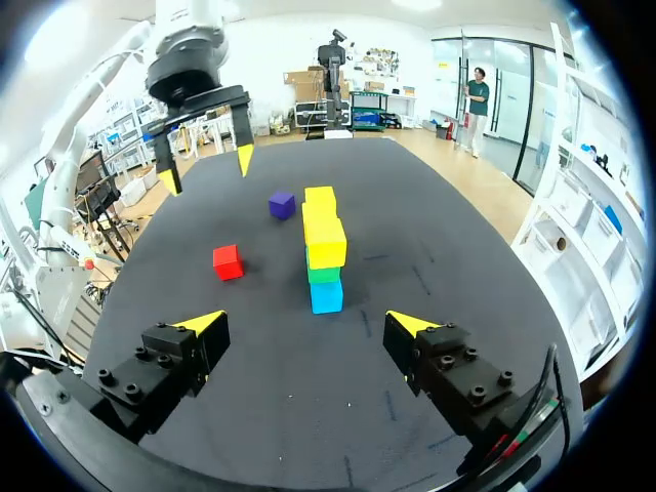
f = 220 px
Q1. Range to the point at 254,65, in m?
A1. 2.896

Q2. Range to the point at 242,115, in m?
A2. 0.215

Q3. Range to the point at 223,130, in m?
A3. 2.967

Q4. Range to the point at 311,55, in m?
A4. 2.912

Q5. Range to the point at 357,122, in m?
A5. 3.583

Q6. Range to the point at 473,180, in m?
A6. 2.082

